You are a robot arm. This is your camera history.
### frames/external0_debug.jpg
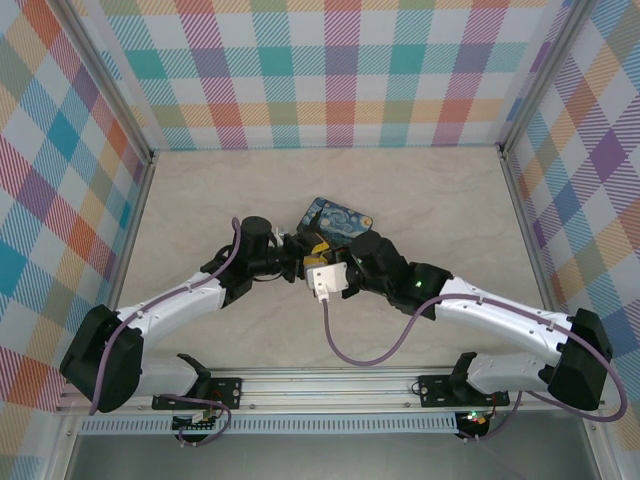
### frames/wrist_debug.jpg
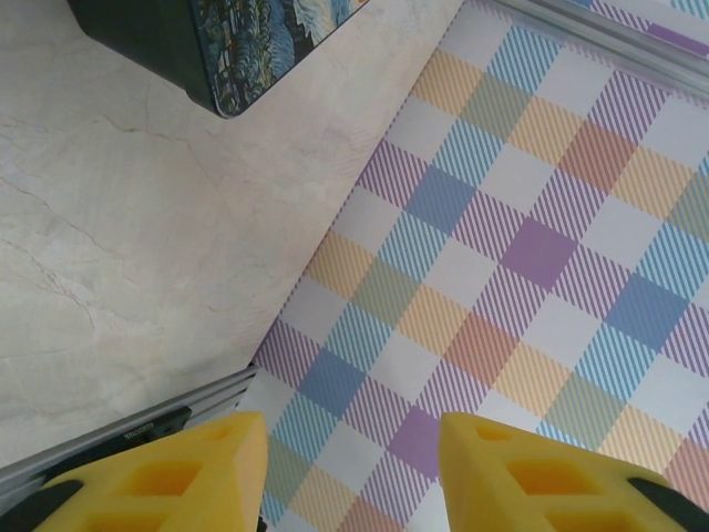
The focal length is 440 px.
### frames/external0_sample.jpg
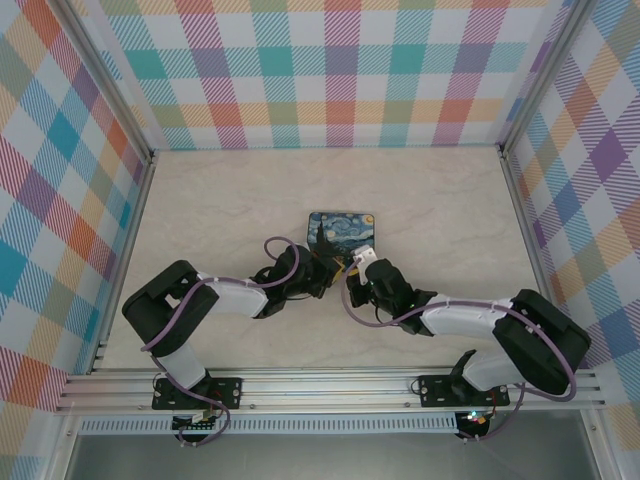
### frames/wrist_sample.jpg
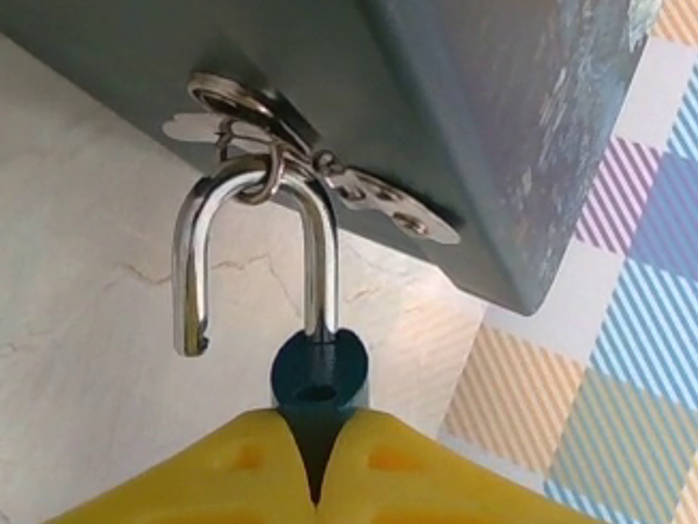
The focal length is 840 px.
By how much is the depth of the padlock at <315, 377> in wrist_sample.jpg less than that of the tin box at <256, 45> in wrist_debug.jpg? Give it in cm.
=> 7cm
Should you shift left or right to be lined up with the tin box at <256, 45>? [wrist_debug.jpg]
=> left
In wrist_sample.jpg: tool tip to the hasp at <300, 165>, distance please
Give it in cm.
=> roughly 3cm
